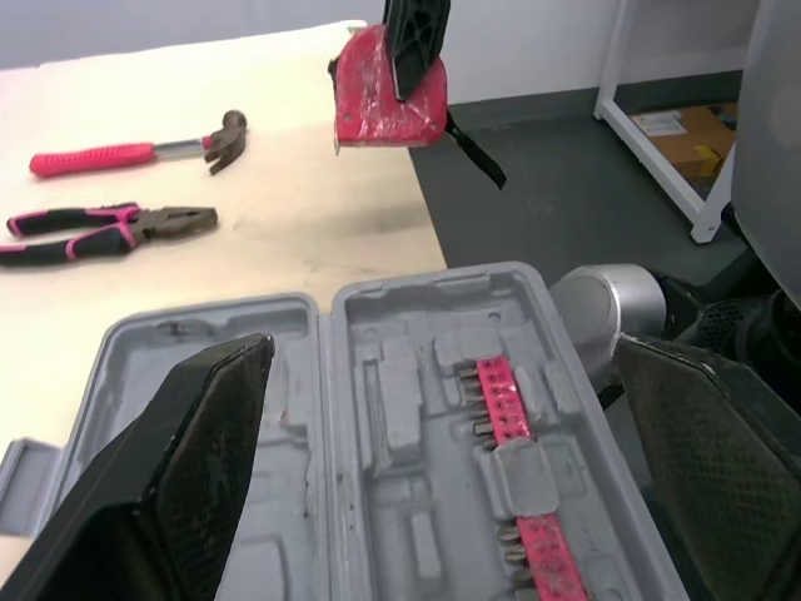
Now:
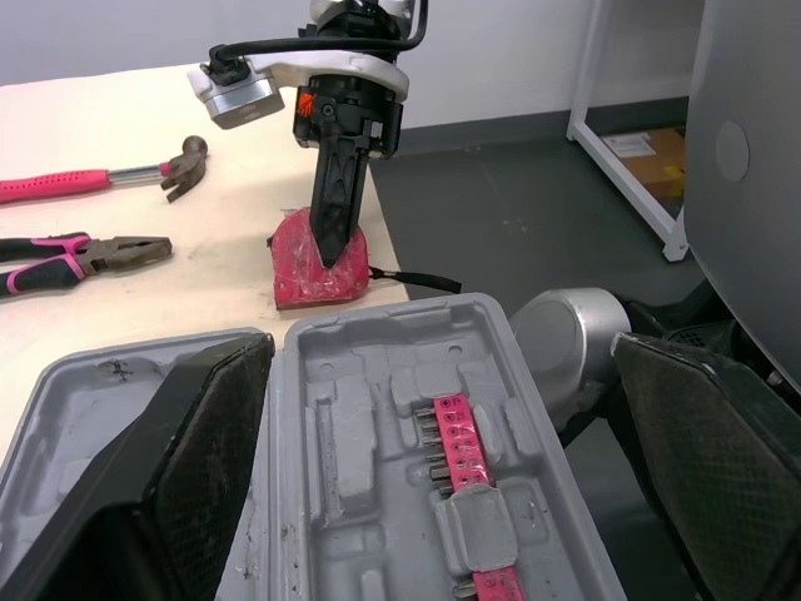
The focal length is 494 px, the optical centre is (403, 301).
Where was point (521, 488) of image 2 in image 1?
[560, 446]
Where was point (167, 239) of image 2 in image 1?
[213, 210]
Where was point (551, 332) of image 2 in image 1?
[583, 305]
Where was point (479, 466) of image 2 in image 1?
[521, 422]
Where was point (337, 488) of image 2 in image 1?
[386, 441]
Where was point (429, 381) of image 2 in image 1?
[471, 344]
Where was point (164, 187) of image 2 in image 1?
[207, 160]
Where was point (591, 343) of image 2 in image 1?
[625, 318]
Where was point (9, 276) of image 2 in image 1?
[67, 243]
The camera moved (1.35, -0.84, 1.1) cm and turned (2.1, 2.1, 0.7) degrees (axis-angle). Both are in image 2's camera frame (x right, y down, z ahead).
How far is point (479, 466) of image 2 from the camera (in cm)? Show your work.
Match in image 1: (521, 422)
Lens distortion: small
Corrected for the turn = (521, 422) rotated by (-2.1, -2.1, -0.7) degrees = (505, 439)
Disparity in y = 439 - 466 = -27 px
Pixels from centre = 439 - 301 = 138 px
Depth = (focal length * move down - pixels from centre * move ahead) / disparity = (494 * (-0.84) - 138 * 1.1) / (-27) = (-414.96 - 151.8) / (-27) = -566.76 / (-27) = 21.0 cm
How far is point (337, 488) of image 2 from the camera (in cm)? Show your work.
Match in image 1: (386, 441)
Lens distortion: small
Corrected for the turn = (386, 441) rotated by (-2.1, -2.1, -0.7) degrees = (369, 461)
Disparity in x = 369 - 337 = 32 px
Pixels from centre = 369 - 403 = -34 px
Depth = (focal length * move right - pixels from centre * move ahead) / disparity = (494 * 1.35 - (-34) * 1.1) / 32 = (666.9 - (-37.4)) / 32 = 704.3 / 32 = 22.0 cm
